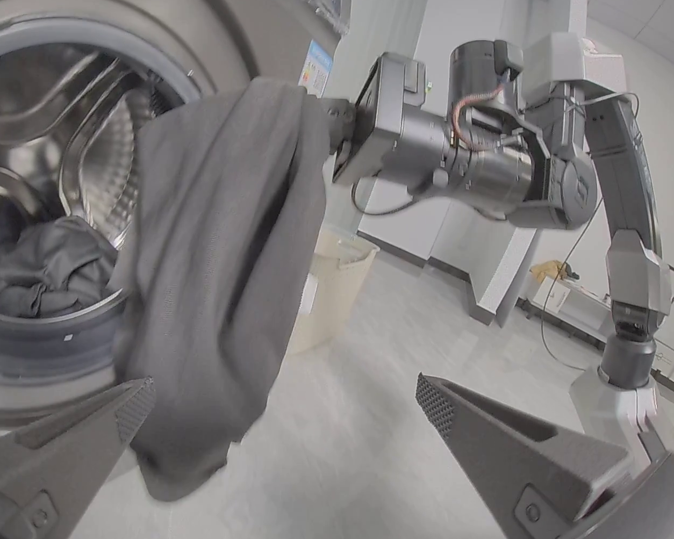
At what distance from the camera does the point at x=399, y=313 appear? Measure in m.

1.447 metres

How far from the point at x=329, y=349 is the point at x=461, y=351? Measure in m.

0.715 metres

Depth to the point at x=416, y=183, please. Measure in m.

0.190 metres

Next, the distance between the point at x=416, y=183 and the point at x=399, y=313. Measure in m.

1.315 metres

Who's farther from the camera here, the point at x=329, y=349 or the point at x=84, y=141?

the point at x=329, y=349

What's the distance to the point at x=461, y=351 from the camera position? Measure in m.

1.299 metres

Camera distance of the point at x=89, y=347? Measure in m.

0.221 metres

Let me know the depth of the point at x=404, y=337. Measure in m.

1.225 metres

